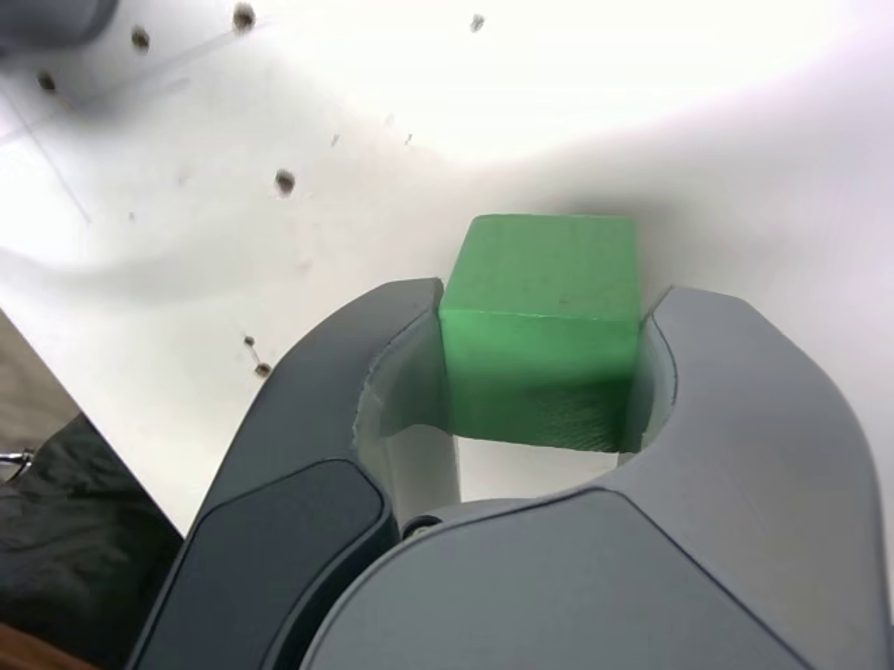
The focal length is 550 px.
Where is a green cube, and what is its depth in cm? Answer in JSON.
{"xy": [542, 324], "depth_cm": 10.1}
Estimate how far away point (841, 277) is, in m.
0.225
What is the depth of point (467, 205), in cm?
24.2
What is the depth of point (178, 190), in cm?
26.7
